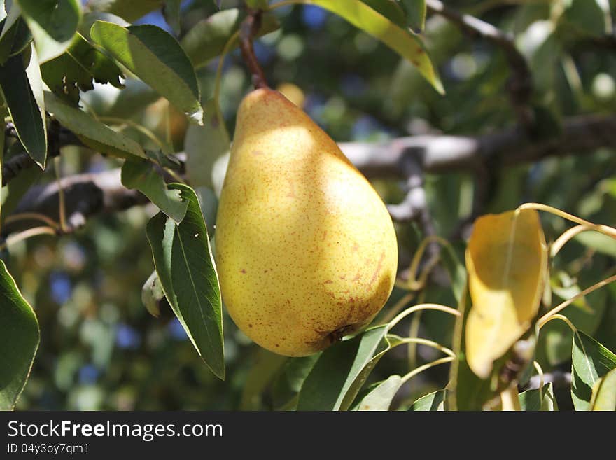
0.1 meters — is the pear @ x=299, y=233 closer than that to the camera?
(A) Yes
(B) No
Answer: B
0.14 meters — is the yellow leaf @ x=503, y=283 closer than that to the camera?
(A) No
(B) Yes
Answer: A
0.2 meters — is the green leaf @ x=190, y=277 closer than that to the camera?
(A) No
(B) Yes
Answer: A
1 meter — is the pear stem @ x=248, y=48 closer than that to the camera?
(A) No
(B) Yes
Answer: B
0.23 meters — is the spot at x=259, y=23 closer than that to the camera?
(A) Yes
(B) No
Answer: B
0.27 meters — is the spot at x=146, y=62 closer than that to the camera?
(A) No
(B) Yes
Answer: A
